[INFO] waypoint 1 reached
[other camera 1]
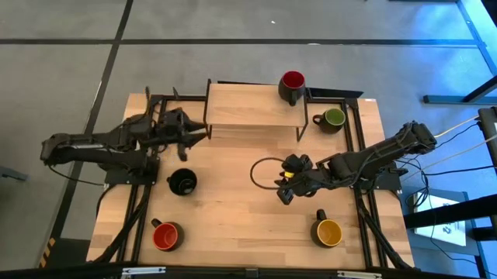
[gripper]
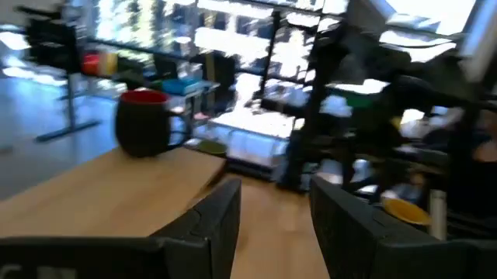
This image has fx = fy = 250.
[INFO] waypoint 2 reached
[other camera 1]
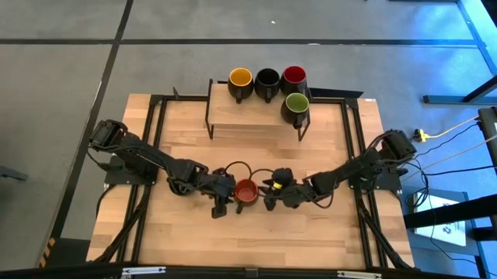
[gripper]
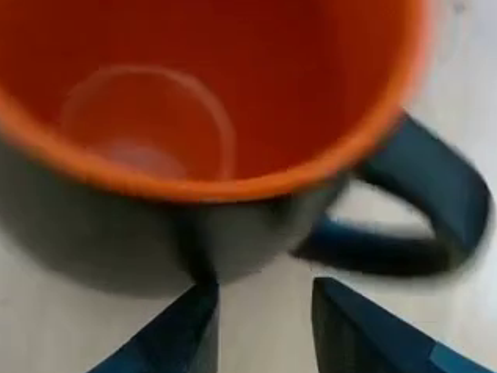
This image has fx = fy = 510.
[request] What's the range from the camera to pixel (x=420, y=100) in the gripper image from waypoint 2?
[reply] I'd estimate 0.23 meters.
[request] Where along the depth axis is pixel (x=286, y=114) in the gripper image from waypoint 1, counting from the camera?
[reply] 1.19 meters or so.
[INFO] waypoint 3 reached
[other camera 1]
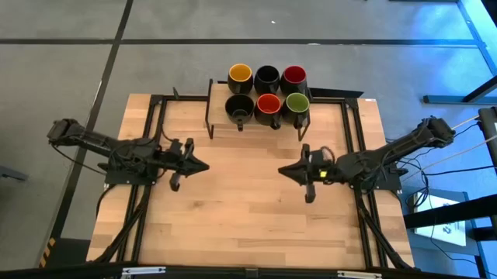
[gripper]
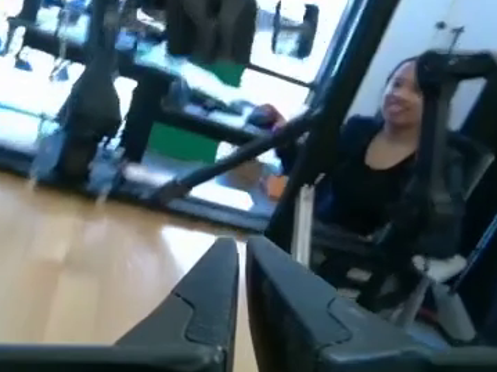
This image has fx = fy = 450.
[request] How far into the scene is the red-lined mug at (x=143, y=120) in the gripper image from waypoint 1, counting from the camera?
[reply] I'd say 0.42 meters.
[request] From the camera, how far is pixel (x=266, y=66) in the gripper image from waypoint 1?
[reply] Roughly 1.25 meters.
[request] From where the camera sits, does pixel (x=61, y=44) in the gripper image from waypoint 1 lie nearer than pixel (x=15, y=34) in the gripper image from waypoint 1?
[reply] yep
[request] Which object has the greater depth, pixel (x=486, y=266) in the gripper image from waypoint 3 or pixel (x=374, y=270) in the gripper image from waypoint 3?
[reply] Pixel (x=486, y=266) in the gripper image from waypoint 3, by depth.
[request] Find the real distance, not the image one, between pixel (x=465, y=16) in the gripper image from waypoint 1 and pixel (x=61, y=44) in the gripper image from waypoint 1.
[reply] That's roughly 3.93 meters.
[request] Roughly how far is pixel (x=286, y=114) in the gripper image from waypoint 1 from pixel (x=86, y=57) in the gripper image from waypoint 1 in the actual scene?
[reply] Looks like 1.73 meters.
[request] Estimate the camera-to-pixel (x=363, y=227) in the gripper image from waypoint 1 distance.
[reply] Looks like 0.06 meters.
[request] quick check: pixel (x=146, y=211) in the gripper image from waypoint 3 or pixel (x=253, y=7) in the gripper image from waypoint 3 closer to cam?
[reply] Going with pixel (x=253, y=7) in the gripper image from waypoint 3.
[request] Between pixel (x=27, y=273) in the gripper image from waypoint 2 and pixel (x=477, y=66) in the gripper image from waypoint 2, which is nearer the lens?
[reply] It's pixel (x=27, y=273) in the gripper image from waypoint 2.
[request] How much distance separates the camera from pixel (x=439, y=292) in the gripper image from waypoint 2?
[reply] I'd say 0.21 meters.
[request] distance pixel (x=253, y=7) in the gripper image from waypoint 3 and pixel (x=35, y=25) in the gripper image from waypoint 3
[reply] About 0.92 meters, straight-line.
